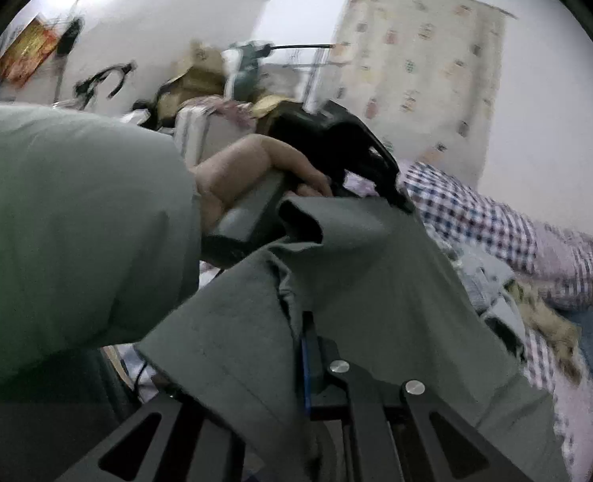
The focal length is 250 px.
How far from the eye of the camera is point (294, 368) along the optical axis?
0.264 feet

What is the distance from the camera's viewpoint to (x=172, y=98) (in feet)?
4.20

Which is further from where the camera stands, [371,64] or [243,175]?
[371,64]

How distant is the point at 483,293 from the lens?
37.7 cm

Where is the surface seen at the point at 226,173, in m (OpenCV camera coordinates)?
(-0.044, -0.043, 0.147)

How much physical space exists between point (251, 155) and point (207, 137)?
3.982 feet

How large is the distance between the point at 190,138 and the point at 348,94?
3.288 ft

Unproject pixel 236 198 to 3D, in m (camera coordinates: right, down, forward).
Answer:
(-0.037, -0.027, 0.149)

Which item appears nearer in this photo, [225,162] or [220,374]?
[220,374]

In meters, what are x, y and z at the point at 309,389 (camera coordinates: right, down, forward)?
(0.004, 0.047, 0.068)

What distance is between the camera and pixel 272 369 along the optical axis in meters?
0.07

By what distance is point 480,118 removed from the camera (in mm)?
923

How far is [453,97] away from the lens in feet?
3.24

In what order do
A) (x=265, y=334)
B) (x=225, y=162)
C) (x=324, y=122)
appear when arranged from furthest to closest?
(x=324, y=122), (x=225, y=162), (x=265, y=334)

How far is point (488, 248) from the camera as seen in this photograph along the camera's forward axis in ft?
2.26

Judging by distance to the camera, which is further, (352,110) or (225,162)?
(352,110)

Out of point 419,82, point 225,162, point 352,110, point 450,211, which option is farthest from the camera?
point 352,110

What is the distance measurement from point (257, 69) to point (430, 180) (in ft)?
4.41

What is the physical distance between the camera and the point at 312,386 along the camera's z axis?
0.07 metres

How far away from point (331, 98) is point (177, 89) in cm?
101.7

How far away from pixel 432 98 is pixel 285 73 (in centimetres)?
103.5

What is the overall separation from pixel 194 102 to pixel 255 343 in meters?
1.47

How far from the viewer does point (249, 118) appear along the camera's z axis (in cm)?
128.4
